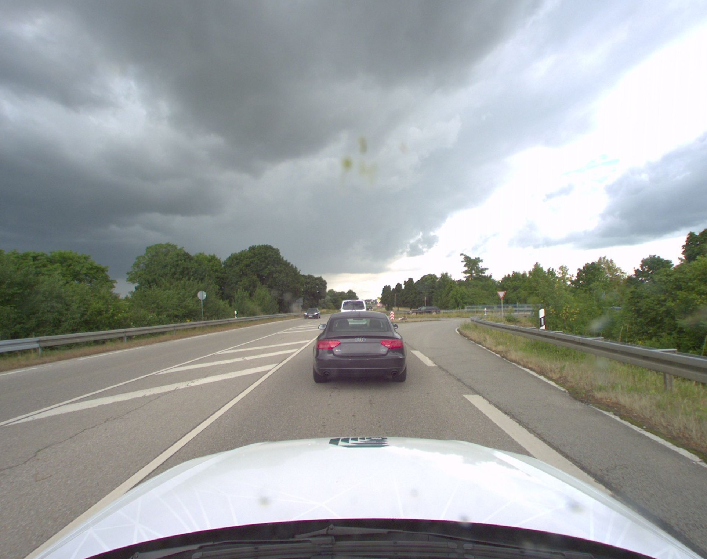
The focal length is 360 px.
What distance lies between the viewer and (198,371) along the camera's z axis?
844cm

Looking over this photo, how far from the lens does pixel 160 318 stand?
2015 cm

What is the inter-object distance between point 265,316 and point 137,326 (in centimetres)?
1847

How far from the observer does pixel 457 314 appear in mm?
44281

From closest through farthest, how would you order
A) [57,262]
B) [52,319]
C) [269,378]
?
[269,378] → [52,319] → [57,262]

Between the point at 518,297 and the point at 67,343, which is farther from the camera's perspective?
the point at 518,297

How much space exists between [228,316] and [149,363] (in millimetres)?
22563

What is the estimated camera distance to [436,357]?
10.1 meters

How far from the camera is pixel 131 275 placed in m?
61.5

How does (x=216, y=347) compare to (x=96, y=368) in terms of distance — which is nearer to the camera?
(x=96, y=368)

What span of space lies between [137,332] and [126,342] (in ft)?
3.04

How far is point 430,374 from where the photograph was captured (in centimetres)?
759

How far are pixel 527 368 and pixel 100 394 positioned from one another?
859cm

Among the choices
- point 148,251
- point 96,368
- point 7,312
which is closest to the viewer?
point 96,368

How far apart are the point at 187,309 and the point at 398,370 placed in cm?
2000

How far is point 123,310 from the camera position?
53.3ft

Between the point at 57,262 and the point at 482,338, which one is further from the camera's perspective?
the point at 57,262

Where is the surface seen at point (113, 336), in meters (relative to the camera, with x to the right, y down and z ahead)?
(-9.50, 2.23, 13.97)

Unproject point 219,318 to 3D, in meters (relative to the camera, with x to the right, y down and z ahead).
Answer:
(-11.17, 3.22, 29.42)

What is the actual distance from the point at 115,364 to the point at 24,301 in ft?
19.3

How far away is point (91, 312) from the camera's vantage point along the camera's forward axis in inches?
587

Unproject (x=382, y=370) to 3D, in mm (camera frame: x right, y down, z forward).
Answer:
(492, 1554, 6046)

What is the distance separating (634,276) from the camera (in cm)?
5817
